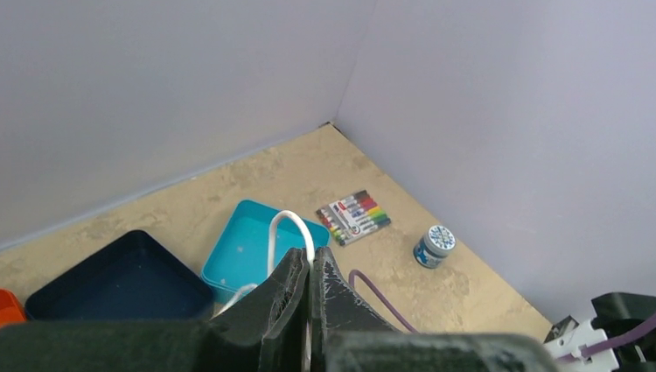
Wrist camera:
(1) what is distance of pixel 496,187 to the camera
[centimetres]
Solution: 79.4 centimetres
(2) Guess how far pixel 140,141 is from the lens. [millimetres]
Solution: 642 millimetres
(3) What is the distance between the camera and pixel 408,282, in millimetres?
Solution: 751 millimetres
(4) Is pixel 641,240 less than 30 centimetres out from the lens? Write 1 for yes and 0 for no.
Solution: 0
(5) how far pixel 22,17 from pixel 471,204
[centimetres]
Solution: 82.5 centimetres
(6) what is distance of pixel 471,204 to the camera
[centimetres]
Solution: 84.9 centimetres
